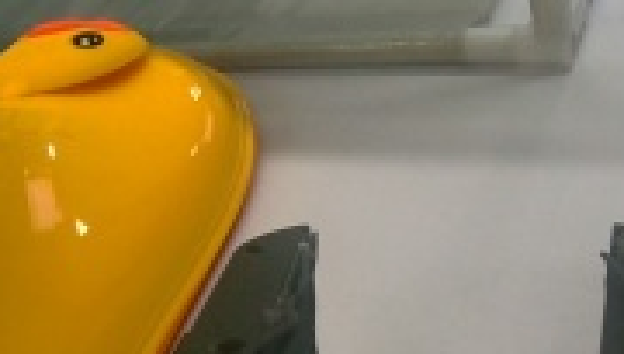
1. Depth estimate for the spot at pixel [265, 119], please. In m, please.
About 0.260 metres.
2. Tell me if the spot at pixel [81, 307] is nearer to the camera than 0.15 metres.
No.
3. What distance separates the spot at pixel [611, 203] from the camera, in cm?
About 18.0 centimetres.
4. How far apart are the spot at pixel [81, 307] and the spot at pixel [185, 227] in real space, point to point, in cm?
About 3.3 centimetres.
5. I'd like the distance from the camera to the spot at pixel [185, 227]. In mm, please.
About 207 millimetres.
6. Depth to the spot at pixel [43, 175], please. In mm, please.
About 205 millimetres.
